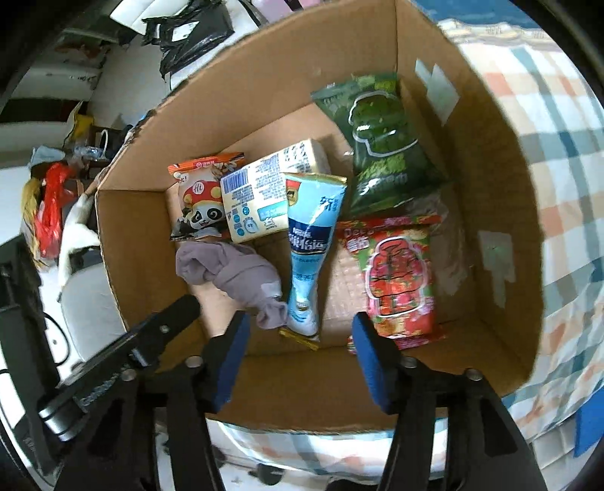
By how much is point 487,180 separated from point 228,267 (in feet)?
0.672

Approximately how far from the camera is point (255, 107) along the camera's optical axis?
0.170m

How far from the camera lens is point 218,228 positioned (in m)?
0.195

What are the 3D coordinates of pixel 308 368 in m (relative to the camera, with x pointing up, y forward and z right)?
(-0.099, 0.187, 0.009)

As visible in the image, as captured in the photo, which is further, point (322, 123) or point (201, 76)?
point (322, 123)

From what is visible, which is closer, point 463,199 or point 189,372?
point 189,372

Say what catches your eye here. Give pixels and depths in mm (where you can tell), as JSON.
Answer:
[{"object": "plaid blanket", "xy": [566, 150]}, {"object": "open cardboard box", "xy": [490, 188], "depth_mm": 108}, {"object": "green bag", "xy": [381, 150], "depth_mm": 132}, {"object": "grey rolled cloth", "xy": [234, 275], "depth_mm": 184}, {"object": "light blue pouch", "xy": [310, 246], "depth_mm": 139}, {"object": "yellow carton", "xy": [261, 192], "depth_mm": 161}]

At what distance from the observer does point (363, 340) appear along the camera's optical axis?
96mm

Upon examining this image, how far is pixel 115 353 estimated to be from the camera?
0.072 m

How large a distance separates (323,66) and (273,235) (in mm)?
155

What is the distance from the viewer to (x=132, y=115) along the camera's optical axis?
136.8 centimetres

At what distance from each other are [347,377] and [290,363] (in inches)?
2.57

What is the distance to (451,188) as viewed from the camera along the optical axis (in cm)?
15.2

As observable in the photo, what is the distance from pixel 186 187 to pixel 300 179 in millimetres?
107

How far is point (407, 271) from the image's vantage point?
0.156m

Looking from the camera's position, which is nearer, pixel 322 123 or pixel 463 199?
pixel 463 199

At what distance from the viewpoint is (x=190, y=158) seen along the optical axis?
0.214 m

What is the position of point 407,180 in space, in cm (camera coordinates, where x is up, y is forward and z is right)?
(4.7, 13.0, 6.9)
